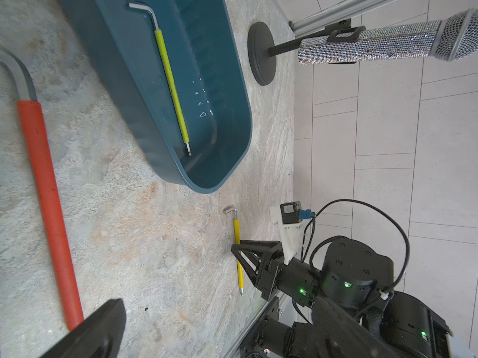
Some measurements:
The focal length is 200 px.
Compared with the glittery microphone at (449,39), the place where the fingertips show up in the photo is lower.
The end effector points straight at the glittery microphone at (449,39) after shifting 27.6cm to the right and 12.9cm up.
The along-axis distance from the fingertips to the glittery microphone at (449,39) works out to 23.4cm.
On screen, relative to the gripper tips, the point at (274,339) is lower.
